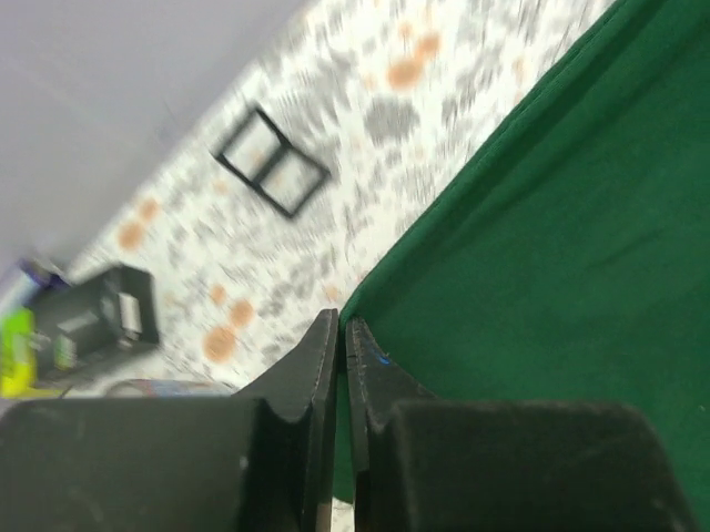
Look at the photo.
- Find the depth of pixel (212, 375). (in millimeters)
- Around 461 mm
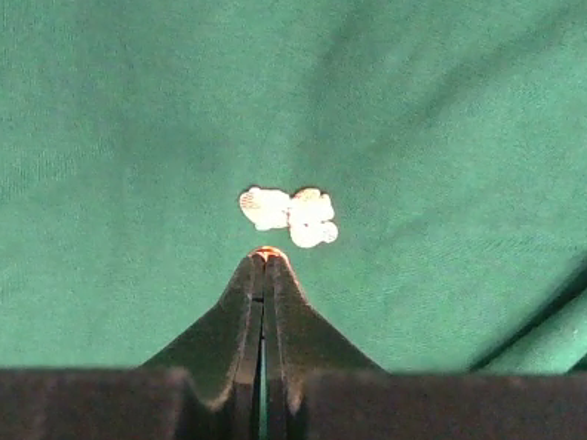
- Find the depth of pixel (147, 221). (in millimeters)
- Around 188 mm
